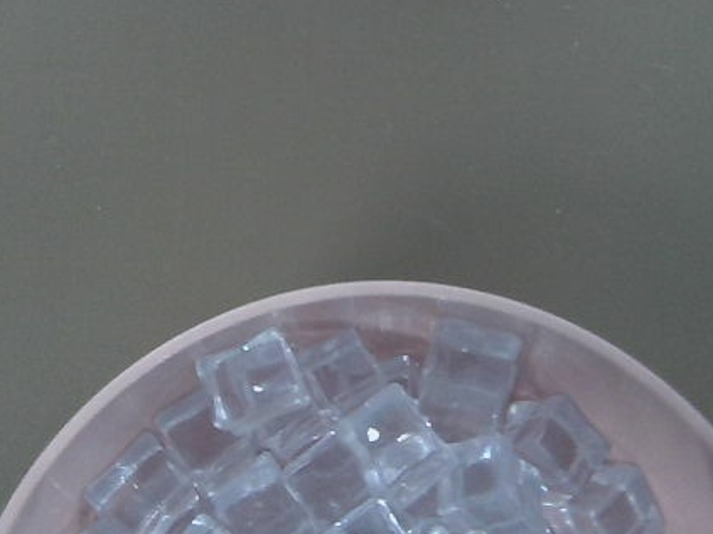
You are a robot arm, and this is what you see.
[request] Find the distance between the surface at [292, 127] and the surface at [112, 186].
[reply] approx. 6.9 centimeters
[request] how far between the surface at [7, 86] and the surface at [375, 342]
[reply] approx. 17.4 centimeters
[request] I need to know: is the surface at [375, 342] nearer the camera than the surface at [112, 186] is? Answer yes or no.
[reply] yes
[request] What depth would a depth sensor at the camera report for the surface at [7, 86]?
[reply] approx. 28.0 centimeters
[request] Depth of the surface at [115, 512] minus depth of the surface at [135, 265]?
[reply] approx. -6.7 centimeters
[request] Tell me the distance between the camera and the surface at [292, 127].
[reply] approx. 28.4 centimeters
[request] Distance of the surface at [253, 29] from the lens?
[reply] approx. 28.5 centimeters
